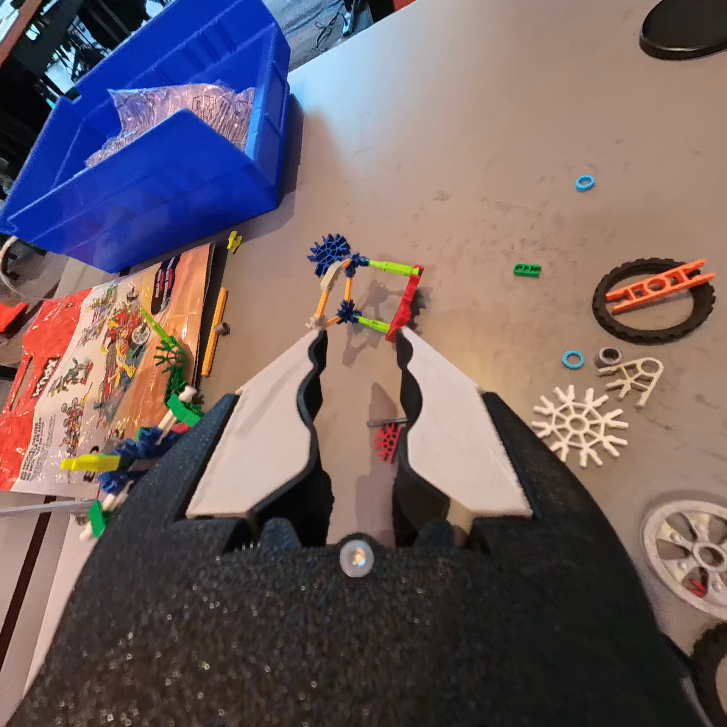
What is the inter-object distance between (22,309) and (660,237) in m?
3.643

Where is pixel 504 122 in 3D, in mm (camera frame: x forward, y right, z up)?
(224, 103, 178)

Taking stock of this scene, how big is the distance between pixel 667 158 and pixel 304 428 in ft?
0.808

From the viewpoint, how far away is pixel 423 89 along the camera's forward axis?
27.0 centimetres

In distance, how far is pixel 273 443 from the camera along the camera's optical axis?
77mm

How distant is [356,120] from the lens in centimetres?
29.5

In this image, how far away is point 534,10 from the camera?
247 mm

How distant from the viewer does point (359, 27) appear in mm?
1689

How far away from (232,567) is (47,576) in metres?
0.366

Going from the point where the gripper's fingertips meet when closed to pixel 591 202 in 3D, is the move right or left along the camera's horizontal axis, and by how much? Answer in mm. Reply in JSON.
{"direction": "right", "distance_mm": 135}

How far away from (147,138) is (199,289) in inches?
4.45

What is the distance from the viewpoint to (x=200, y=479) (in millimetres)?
68

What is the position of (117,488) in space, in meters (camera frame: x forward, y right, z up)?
(0.151, -0.121, -0.062)

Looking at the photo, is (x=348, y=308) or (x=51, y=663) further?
(x=348, y=308)

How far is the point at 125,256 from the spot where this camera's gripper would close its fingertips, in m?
0.367

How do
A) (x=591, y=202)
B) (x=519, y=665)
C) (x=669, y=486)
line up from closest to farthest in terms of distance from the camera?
(x=519, y=665) → (x=669, y=486) → (x=591, y=202)

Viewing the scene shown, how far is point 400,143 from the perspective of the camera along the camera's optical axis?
261 millimetres

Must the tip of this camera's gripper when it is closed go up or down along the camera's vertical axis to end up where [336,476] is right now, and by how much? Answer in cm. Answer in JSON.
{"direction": "down", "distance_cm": 8.6}

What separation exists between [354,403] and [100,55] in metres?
3.384

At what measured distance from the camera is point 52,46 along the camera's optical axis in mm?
1436

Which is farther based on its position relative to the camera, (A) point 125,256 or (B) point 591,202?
(A) point 125,256

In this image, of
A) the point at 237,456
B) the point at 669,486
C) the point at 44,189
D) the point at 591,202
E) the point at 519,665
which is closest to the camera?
the point at 519,665

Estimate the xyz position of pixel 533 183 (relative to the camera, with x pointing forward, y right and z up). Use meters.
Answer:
(0.200, 0.111, 0.118)

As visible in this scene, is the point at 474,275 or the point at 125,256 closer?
the point at 474,275

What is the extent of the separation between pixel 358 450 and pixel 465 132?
9.88 inches

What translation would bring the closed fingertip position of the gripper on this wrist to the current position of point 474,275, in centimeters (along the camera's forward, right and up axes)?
(4.5, 7.1, 4.1)

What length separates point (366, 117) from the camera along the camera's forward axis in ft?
0.952
